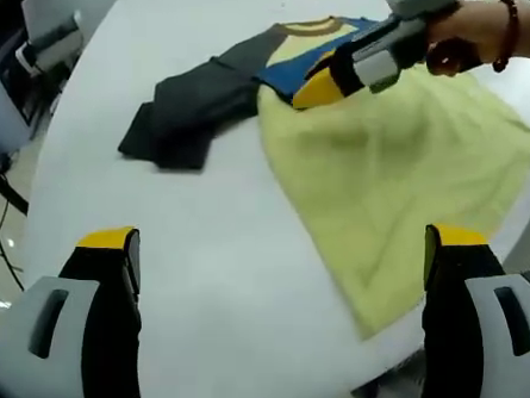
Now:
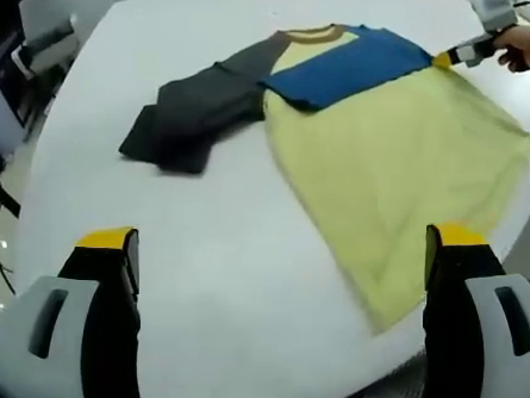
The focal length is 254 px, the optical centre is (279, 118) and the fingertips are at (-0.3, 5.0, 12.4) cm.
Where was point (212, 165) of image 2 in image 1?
[211, 160]
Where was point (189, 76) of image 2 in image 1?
[186, 72]
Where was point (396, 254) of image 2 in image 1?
[387, 255]
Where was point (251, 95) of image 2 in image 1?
[247, 90]
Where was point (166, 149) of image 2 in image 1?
[163, 147]
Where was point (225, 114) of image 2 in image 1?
[221, 109]
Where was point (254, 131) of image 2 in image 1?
[249, 127]
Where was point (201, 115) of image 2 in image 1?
[196, 111]
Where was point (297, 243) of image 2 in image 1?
[289, 242]
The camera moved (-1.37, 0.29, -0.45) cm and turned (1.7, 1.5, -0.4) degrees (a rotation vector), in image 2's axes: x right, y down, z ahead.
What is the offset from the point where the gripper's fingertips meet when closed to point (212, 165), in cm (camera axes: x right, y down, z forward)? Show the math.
Same point in image 1: (211, 160)
Lens distortion: small
With the camera's turn undone = (211, 160) rotated by (-1.7, -1.5, 0.4) degrees = (203, 168)
Parallax in x = 203 − 212 = -9 px, too small to triangulate
Estimated depth ≈ 23.5 cm
Right of the camera ≈ -6.4 cm
Down from the camera ≈ 4.5 cm
From the fingertips = (right, down, depth) − fingertips = (-6.4, 4.5, 23.5) − (-0.3, 5.0, 12.4) = (-6.1, -0.5, 11.1) cm
If I closed now, would that point be between the fingertips? no
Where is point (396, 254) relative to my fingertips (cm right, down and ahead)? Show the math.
Same point in image 1: (387, 255)
Lens distortion: too large to triangulate
Estimated depth ≈ 16.3 cm
Right of the camera ≈ 9.2 cm
Down from the camera ≈ 10.7 cm
From the fingertips = (right, down, depth) − fingertips = (9.2, 10.7, 16.3) − (-0.3, 5.0, 12.4) = (9.5, 5.7, 3.9) cm
If I closed now, would that point be between the fingertips? no
